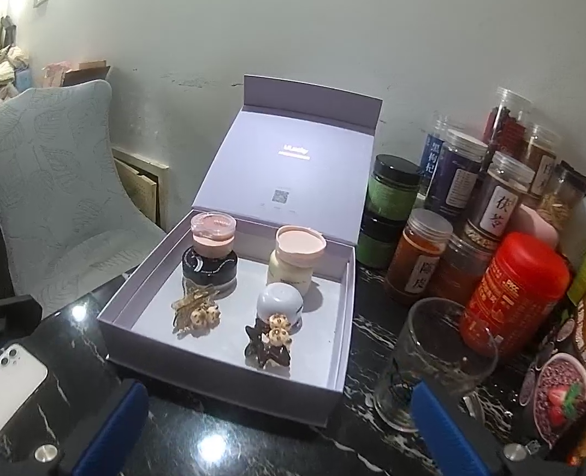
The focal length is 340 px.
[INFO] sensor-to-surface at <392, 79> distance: 20.3 inches
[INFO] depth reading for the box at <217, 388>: 10.5 inches
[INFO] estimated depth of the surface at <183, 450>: 8.9 inches
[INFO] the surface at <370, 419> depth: 11.1 inches
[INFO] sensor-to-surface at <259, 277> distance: 16.9 inches
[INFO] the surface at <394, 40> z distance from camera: 19.0 inches
